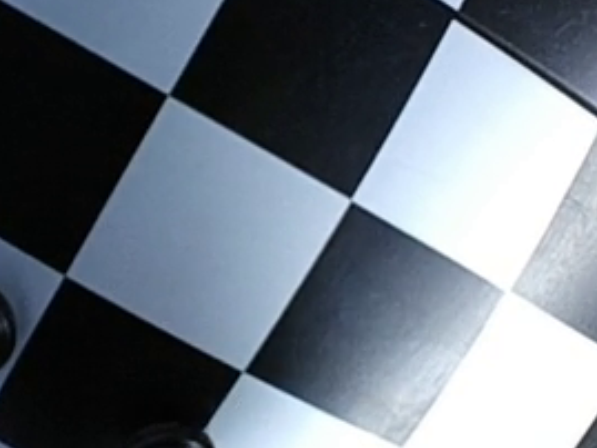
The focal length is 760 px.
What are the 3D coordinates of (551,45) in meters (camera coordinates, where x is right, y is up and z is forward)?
(0.041, 0.027, 0.115)

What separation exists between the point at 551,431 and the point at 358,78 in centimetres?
7.3

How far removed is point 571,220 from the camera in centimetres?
12.2

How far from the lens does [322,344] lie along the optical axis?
4.71 inches

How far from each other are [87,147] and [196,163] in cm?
1.6

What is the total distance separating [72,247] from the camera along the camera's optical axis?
0.110 metres

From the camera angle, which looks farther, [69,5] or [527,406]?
[527,406]

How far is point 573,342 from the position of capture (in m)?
0.127

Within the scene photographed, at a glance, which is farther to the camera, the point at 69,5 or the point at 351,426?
the point at 351,426

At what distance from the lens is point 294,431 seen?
0.122m

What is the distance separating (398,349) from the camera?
12.2cm

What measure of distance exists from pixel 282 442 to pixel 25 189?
0.058 meters

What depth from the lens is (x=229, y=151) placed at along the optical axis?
0.363 feet

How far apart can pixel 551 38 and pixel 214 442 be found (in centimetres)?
8.3

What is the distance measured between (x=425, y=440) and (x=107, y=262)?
6.1 centimetres

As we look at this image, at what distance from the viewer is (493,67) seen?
0.114m

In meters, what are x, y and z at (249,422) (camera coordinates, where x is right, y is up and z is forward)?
(-0.007, -0.032, 0.121)

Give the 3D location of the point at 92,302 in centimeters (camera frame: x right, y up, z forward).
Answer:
(-3.1, -1.2, 11.3)

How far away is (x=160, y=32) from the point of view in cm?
10.5

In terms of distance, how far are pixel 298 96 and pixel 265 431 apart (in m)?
0.054
